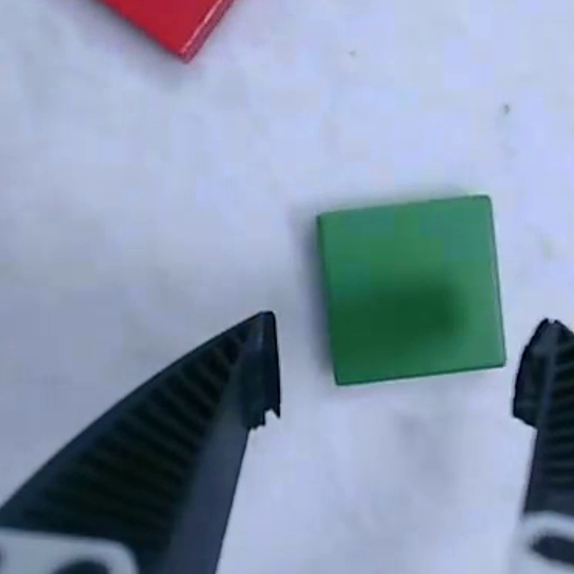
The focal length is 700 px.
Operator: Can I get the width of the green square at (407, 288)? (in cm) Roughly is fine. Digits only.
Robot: 4
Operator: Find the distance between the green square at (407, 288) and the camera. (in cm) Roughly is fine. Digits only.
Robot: 14
